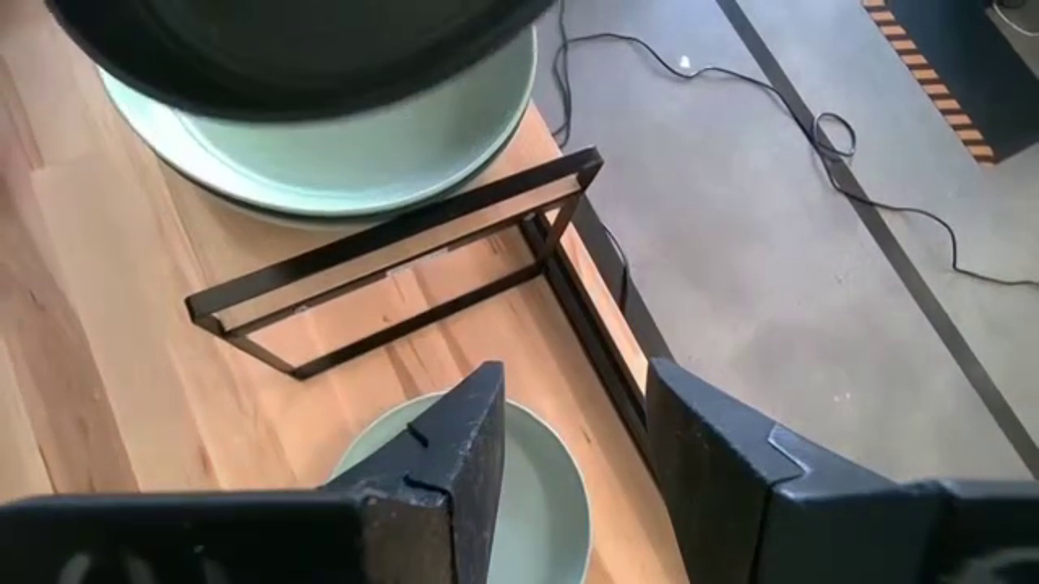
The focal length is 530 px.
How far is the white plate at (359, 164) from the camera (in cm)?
23.4
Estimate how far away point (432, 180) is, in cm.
24.6
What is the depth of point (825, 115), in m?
1.725
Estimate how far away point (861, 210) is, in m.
1.637
